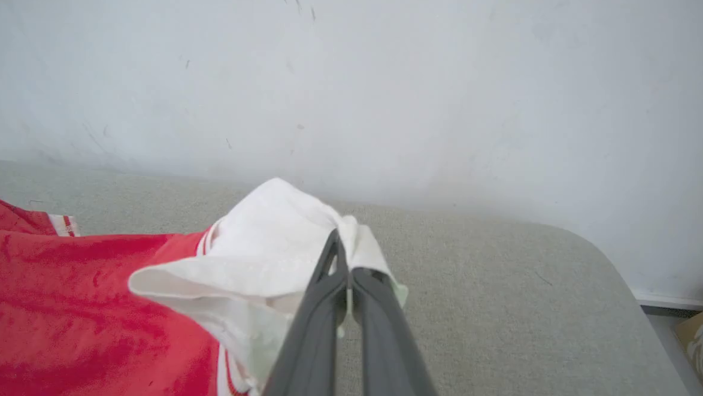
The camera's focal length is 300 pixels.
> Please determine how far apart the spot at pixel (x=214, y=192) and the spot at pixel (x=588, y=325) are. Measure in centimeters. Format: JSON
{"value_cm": 46.0}
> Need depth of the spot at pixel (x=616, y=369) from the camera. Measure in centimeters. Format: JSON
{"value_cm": 26.1}
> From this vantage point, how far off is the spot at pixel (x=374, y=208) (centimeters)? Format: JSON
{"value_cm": 39.4}
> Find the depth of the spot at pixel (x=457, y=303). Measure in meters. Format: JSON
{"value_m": 0.292}
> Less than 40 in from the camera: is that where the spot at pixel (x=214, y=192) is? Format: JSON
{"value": true}
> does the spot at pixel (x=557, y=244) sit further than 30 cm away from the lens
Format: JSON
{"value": true}
